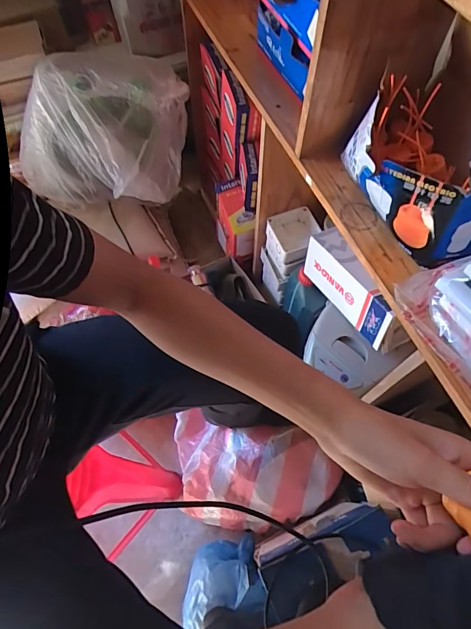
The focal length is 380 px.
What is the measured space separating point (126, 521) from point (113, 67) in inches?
41.15

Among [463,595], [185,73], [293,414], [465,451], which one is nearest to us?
[463,595]

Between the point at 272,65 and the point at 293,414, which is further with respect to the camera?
the point at 272,65

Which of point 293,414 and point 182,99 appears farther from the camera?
point 182,99

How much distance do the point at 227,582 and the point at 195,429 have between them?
0.31 metres

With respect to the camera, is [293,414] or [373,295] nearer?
[293,414]

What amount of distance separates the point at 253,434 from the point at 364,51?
69.4 cm

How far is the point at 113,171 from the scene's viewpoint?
1.01 m

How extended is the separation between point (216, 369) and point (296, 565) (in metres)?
0.37

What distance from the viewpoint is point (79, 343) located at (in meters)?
0.49

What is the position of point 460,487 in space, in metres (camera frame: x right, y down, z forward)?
(0.142, 0.109, 0.242)

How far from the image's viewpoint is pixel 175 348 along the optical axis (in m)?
0.39

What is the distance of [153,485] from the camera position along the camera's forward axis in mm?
816

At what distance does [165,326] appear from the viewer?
0.38 metres

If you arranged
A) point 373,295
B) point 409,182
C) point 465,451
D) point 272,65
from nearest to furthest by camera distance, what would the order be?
point 465,451 → point 409,182 → point 373,295 → point 272,65

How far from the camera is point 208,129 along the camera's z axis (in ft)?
3.77

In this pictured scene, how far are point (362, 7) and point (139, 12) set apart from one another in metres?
0.83

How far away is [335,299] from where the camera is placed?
2.467ft

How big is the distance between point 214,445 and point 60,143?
33.64 inches

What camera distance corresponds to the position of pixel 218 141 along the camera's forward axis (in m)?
1.12

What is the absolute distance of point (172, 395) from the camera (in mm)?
456

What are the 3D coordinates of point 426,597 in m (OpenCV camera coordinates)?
(0.118, 0.175, 0.238)

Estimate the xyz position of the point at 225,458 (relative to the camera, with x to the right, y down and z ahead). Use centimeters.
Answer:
(-2.2, 30.7, 82.0)
